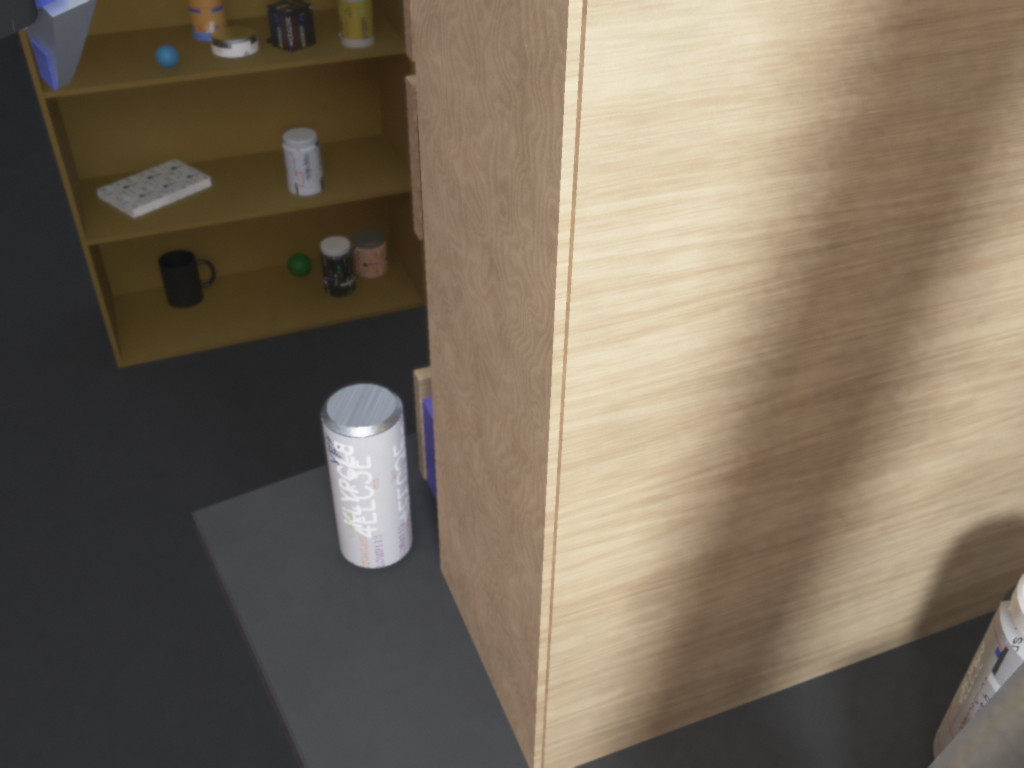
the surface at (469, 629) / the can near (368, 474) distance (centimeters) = 12.6
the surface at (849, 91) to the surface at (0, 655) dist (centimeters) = 155.5
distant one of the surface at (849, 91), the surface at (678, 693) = surface at (678, 693)
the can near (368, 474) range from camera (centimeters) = 65.2
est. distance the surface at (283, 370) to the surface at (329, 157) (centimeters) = 48.9
